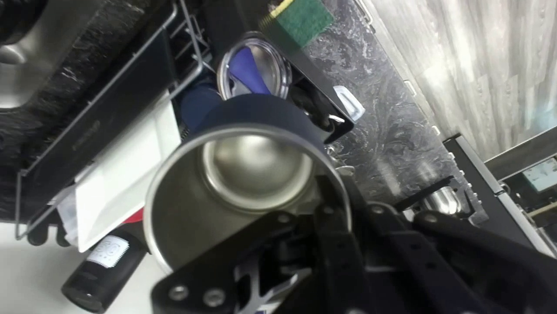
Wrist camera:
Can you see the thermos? Yes.
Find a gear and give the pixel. No gear in view, so I can't say.
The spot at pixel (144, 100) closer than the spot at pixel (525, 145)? Yes.
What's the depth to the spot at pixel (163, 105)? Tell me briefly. 13.2 inches or so.
